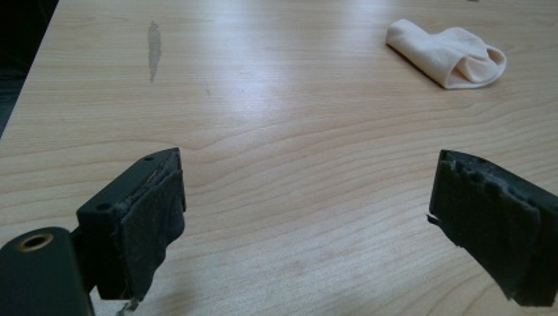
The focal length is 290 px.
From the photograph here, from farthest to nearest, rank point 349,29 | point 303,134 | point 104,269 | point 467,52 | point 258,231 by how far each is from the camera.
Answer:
point 349,29 > point 467,52 > point 303,134 > point 258,231 > point 104,269

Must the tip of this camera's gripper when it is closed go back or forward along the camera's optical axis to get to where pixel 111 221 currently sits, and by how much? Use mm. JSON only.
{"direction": "back", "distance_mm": 55}

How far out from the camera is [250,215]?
0.132m

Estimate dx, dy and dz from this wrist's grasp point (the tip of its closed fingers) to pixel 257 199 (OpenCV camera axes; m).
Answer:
(-0.020, 0.012, 0.025)

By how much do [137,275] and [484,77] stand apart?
300mm

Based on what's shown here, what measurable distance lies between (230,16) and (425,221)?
24.3cm

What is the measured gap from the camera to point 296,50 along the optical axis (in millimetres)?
246

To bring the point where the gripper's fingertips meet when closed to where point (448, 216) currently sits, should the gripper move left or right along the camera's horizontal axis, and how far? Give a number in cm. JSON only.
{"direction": "right", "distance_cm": 4.2}

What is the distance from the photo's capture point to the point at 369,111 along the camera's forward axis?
202 millimetres

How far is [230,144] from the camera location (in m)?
0.161

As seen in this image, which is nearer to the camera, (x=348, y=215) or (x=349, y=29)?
(x=348, y=215)

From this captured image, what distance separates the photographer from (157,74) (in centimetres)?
19.4

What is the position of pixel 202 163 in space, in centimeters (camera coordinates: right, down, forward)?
(-4.0, 0.3, 14.8)

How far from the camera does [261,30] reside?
0.858 ft

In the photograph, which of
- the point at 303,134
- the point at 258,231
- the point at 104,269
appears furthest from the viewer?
the point at 303,134

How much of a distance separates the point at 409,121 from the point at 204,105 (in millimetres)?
141

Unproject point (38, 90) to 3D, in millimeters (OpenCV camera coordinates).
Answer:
(-141, -40, 166)

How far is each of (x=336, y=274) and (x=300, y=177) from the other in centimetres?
5.2

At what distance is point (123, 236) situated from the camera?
0.060 metres

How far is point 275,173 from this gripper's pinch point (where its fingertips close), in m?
0.040

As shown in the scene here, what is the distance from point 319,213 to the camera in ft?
0.454

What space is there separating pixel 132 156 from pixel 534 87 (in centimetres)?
35.0

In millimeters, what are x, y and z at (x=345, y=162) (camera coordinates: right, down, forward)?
(38, 2, 165)

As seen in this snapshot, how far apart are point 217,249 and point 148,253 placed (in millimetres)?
51

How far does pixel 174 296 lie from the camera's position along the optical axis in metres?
0.105

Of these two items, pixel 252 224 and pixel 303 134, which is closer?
pixel 252 224

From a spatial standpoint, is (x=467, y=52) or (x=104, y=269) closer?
(x=104, y=269)
